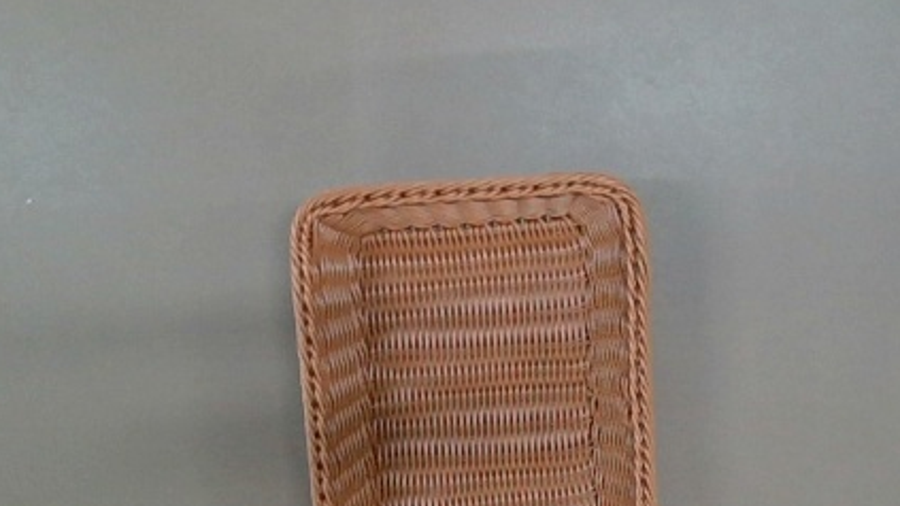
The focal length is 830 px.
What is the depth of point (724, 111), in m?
0.61
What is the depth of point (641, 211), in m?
0.57
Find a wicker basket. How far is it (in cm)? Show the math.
Location: (475, 309)
Edges: (311, 425), (649, 403)
Apparent span = sqrt((649 - 311)^2 + (425 - 403)^2) = 339 px
True span ≈ 23.9 cm
Distance = focal length * true span / apparent span = 830 * 23.9 / 339 = 58.5 cm
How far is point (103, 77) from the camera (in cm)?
60.7
